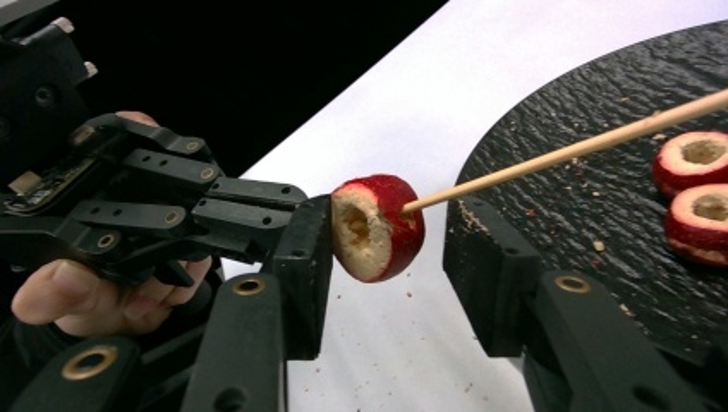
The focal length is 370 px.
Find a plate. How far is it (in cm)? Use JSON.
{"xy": [584, 201], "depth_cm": 18.9}
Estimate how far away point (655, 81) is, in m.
0.205
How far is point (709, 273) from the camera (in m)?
0.139
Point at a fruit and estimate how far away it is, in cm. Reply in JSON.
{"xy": [378, 234], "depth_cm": 9.3}
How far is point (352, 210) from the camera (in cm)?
9.9
